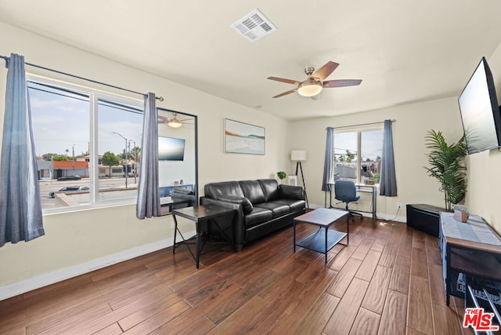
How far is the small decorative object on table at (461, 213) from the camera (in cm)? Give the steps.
Endpoints: (460, 204), (460, 221)
Actual size ≈ 19.6 cm
Size in pixels = 221 - 204 = 17 px
Focal length ≈ 200 px
Distance = focal length · actual size / size in pixels = 200 · 19.6 / 17 = 230.6 cm
